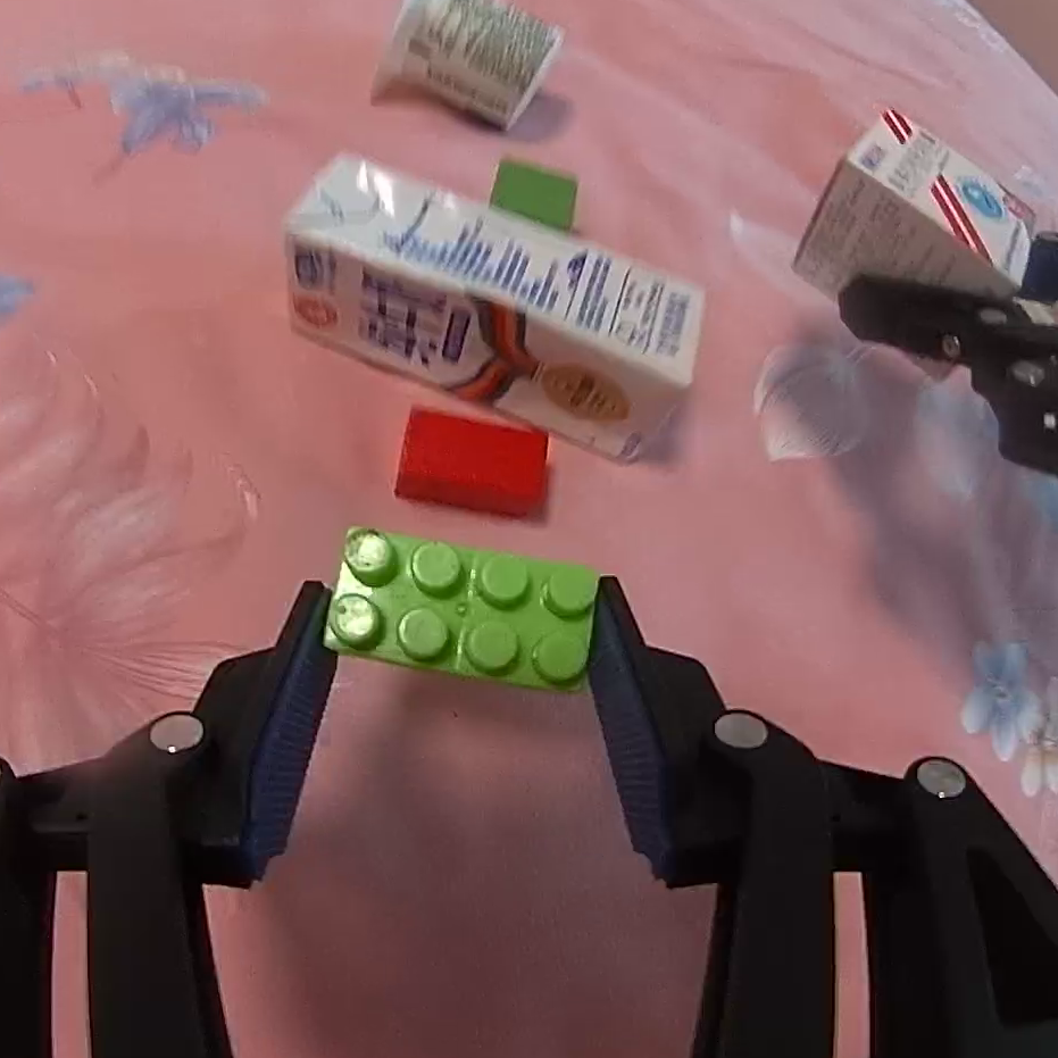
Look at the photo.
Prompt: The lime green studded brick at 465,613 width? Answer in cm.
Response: 2.0 cm

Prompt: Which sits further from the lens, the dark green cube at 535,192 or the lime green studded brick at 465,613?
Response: the dark green cube

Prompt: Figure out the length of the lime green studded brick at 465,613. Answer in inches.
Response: 1.6 in

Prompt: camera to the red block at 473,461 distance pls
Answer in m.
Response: 0.189 m

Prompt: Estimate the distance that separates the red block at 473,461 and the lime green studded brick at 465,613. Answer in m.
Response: 0.084 m

